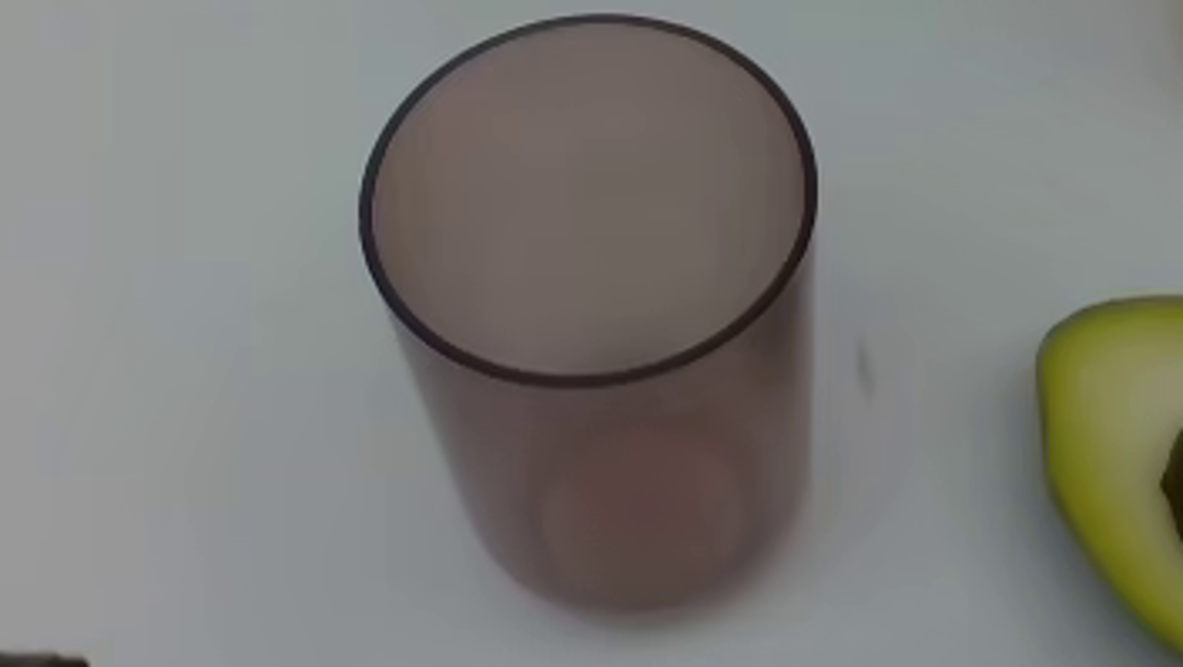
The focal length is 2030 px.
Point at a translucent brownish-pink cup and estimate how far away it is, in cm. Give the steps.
Pixel: (588, 199)
Edges: (589, 18), (589, 608)
Apparent size = 608 - 18 = 590 px
Physical size ≈ 10.9 cm
Distance = focal length × physical size / apparent size = 2030 × 10.9 / 590 = 37.5 cm
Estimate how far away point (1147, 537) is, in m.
0.354
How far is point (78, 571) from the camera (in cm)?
39.6
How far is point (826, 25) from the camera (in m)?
0.464
